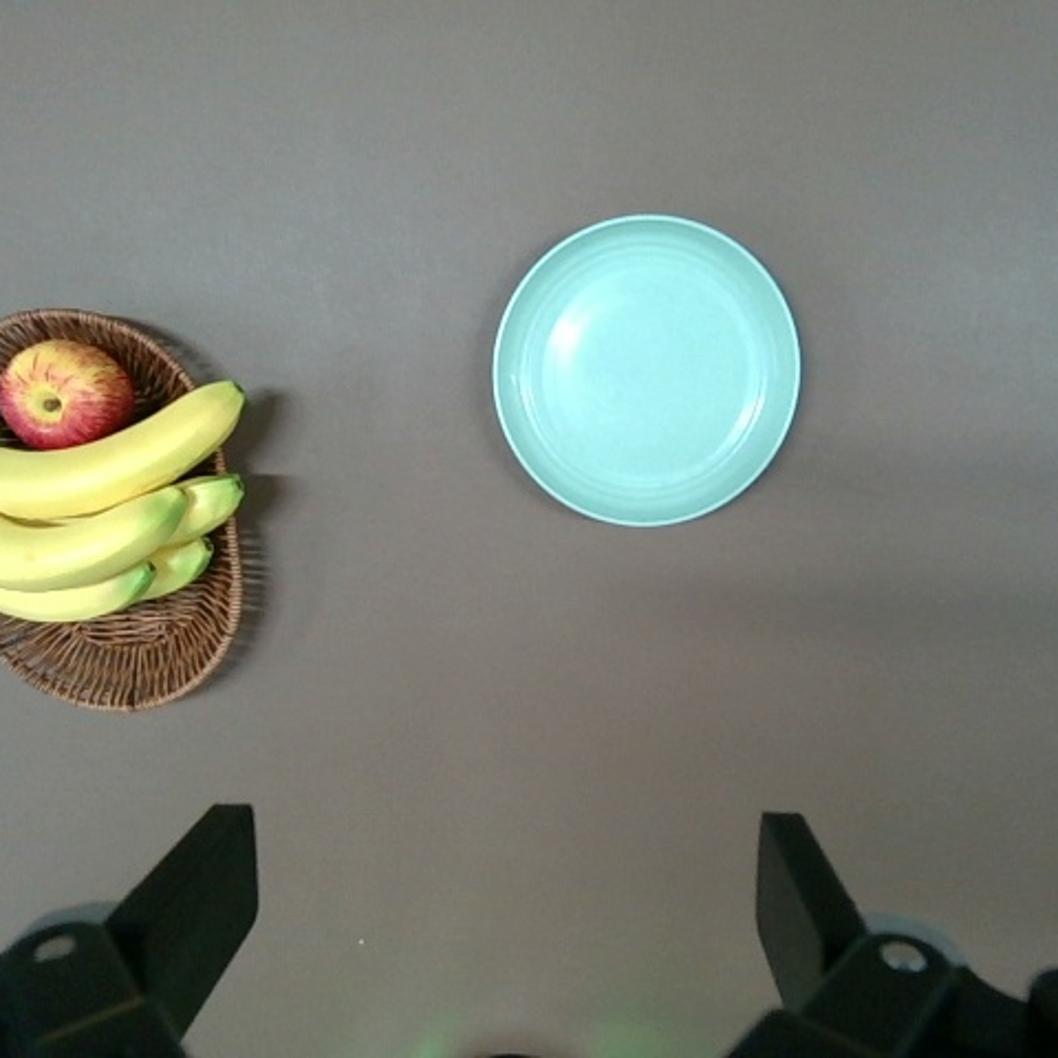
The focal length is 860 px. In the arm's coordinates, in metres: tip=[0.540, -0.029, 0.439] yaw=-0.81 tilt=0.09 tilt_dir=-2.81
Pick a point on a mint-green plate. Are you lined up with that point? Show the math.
Mint-green plate: at (646, 364)
Going straight down, the gripper lands at: (571, 521)
Gap right in the picture ≈ 0.053 m
Gap up in the picture ≈ 0.106 m
Picture right, in the arm's axes = (cos(yaw), sin(yaw)) = (cos(-0.81), sin(-0.81)) = (0.689, -0.724)
Picture up, in the arm's axes = (-sin(yaw), cos(yaw)) = (0.724, 0.689)
Move = gap right * picture right + gap up * picture up = 0.053 * (0.689, -0.724) + 0.106 * (0.724, 0.689) = (0.113, 0.035) m
Target = tip + move = (0.540, -0.029) + (0.113, 0.035) = (0.653, 0.006) m
Distance to move = sqrt(0.113^2 + 0.035^2) = 0.118 m
Lined up (within 0.02 m)? 0.118 >= 0.02, so no
